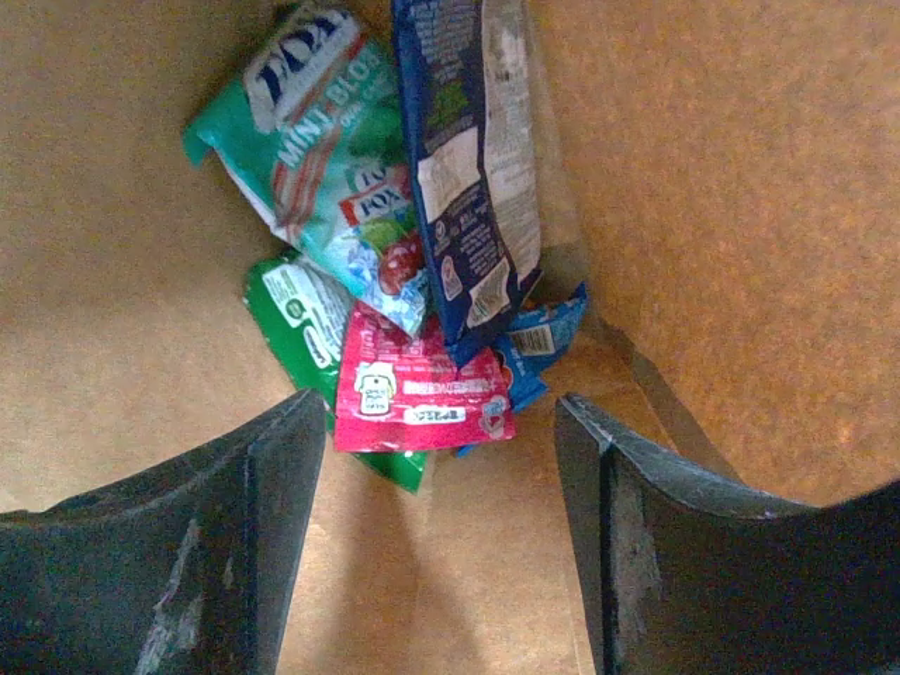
Sweeping your eyes across from the right edge, would the teal packet near (304,130) be seen before or after the midpoint? After.
To widen the gap between the green packet near (298,305) and the dark blue packet near (460,49), which way in the picture should the green packet near (298,305) be slid, right or left? Left.
After img = np.fliplr(img), which side of the green packet near (298,305) is the dark blue packet near (460,49) on, left or right? Left.
